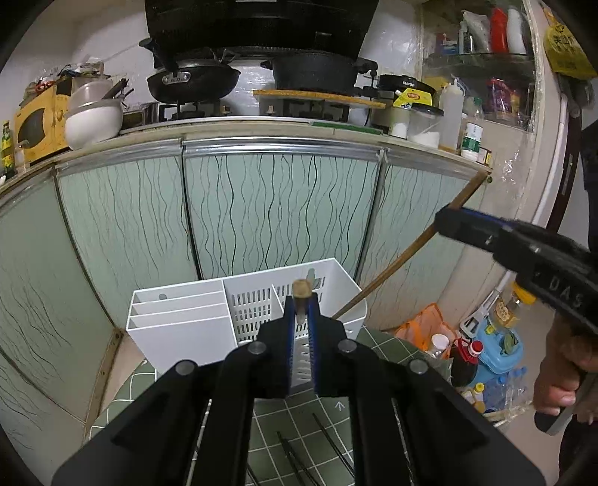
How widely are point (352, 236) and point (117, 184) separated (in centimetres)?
61.8

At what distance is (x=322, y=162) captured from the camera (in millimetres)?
476

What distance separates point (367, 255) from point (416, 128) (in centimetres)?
39.5

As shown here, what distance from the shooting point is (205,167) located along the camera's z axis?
445mm

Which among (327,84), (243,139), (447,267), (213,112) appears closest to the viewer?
(243,139)

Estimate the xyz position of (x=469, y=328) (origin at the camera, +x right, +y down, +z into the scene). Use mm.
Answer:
(623, 296, 632)

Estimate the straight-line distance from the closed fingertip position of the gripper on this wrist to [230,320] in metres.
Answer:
0.09

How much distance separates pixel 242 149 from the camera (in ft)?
1.44

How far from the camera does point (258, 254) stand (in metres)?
0.58

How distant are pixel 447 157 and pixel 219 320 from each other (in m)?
0.64

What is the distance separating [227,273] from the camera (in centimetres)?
60.0

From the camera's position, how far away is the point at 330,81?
1.824 feet

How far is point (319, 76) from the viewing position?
544mm

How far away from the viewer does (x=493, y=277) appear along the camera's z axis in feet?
1.82

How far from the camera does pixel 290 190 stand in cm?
50.2

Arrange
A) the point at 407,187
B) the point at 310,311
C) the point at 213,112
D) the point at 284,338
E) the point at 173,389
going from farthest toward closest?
the point at 213,112 → the point at 407,187 → the point at 310,311 → the point at 284,338 → the point at 173,389

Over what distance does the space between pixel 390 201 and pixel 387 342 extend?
334 millimetres

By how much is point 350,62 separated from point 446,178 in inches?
18.11

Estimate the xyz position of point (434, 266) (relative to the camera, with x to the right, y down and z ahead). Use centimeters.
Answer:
(46.7, 6.5, 69.0)

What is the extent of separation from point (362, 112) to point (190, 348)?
1.08 m

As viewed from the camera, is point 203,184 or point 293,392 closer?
point 293,392

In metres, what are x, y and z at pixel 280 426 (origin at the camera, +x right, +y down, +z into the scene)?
(-0.025, 0.246, 0.245)

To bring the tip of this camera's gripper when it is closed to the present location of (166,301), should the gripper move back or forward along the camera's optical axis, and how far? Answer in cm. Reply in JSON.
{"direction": "forward", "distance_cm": 6.0}

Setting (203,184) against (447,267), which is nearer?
(203,184)

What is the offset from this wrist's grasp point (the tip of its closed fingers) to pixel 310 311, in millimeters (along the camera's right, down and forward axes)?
(6, -4, -23)

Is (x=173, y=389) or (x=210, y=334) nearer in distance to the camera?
(x=173, y=389)

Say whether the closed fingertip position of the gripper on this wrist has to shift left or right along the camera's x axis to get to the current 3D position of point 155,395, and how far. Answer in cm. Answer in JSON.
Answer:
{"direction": "left", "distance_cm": 4.4}
